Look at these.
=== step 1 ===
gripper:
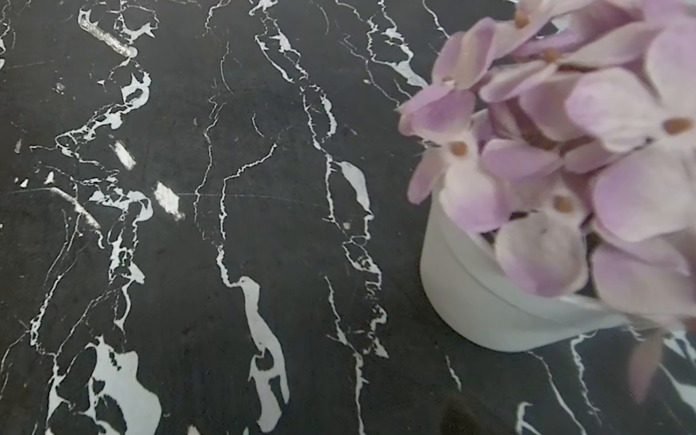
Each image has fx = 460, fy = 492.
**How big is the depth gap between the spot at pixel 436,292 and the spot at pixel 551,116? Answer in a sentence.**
The difference in camera distance, the spot at pixel 436,292 minus the spot at pixel 551,116, is 71 millimeters.

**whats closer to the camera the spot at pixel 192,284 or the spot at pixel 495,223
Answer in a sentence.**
Between the spot at pixel 495,223 and the spot at pixel 192,284, the nearer to the camera turns out to be the spot at pixel 495,223.

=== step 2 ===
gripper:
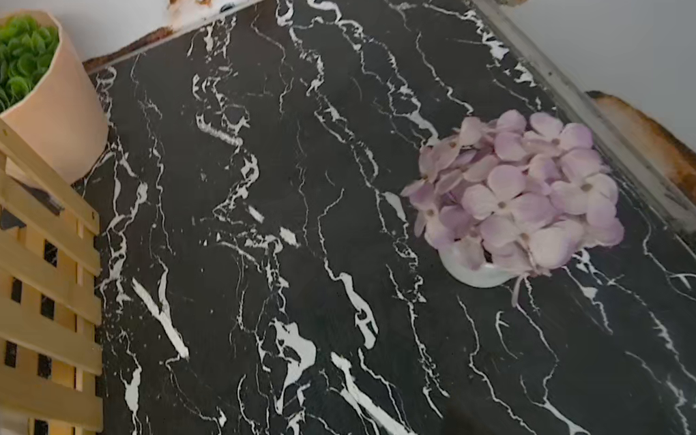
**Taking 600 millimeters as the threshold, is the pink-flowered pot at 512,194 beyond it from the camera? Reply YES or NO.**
NO.

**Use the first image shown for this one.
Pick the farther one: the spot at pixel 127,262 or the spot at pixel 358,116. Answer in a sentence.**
Checking the spot at pixel 127,262 against the spot at pixel 358,116, the farther from the camera turns out to be the spot at pixel 358,116.

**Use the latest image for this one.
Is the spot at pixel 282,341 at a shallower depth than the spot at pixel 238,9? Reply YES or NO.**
YES.

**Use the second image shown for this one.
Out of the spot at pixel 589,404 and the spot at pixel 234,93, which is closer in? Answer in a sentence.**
Of the two, the spot at pixel 589,404 and the spot at pixel 234,93, the one nearest the camera is the spot at pixel 589,404.

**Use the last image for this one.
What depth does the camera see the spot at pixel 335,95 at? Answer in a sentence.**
The spot at pixel 335,95 lies at roughly 435 millimeters from the camera.

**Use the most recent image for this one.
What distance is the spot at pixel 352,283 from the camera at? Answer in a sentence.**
The spot at pixel 352,283 appears at a camera distance of 361 millimeters.

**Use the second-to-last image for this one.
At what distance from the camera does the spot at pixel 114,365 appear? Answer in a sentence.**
From where the picture was taken, the spot at pixel 114,365 is about 158 millimeters away.

